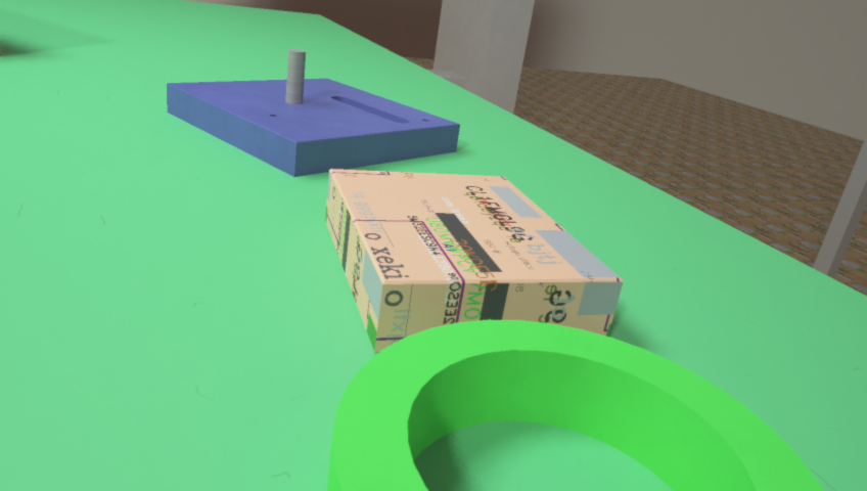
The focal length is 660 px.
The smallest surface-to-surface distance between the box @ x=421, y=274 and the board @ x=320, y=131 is 6 centimetres.
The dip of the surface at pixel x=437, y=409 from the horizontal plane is 90°.
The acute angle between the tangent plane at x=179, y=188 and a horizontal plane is 0°.
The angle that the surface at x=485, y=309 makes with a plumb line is 0°.
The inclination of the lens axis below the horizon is 23°.
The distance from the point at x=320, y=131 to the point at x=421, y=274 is 19 centimetres.
